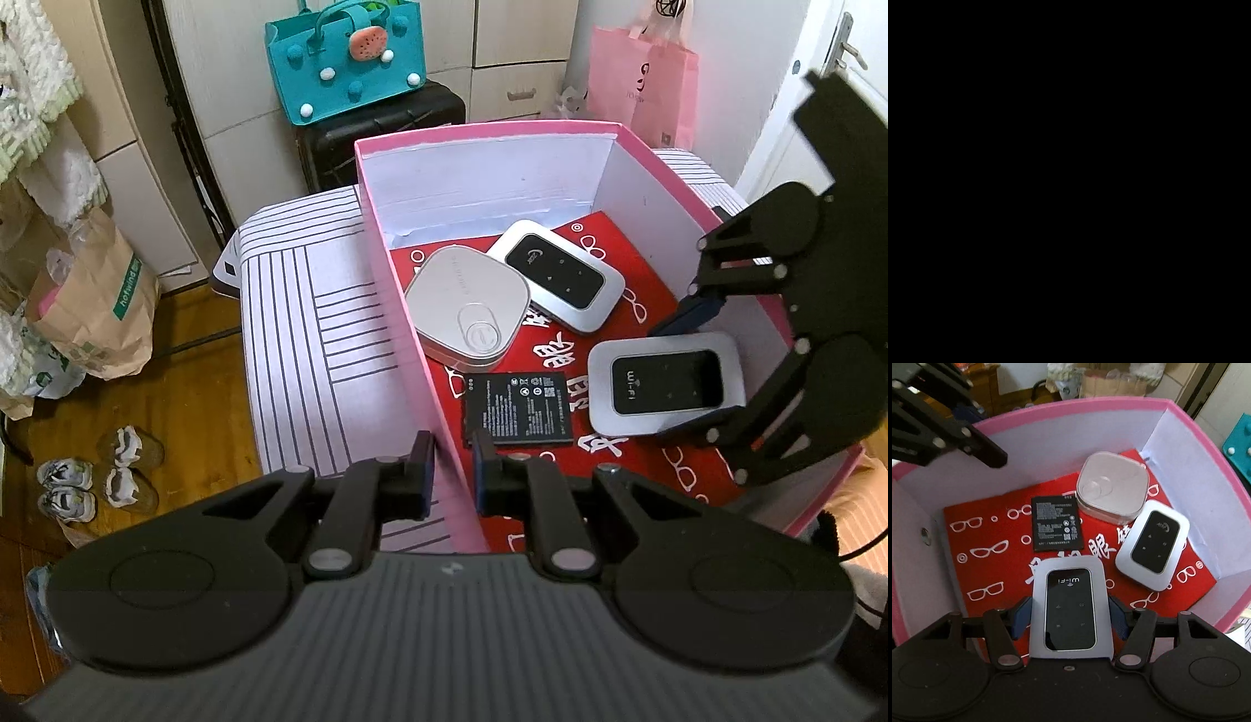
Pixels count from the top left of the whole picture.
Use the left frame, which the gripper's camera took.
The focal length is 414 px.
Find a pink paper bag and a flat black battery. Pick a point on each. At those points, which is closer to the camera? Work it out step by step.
Pink paper bag: at (643, 83), depth: about 78.5 cm
Flat black battery: at (515, 410), depth: about 24.1 cm
Depths: 24.1 < 78.5
Answer: flat black battery
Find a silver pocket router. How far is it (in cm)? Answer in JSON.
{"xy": [557, 274], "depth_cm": 28.8}
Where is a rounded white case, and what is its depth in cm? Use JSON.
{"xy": [466, 308], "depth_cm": 25.6}
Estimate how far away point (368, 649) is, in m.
0.04
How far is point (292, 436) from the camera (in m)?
0.24
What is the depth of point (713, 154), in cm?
75.4
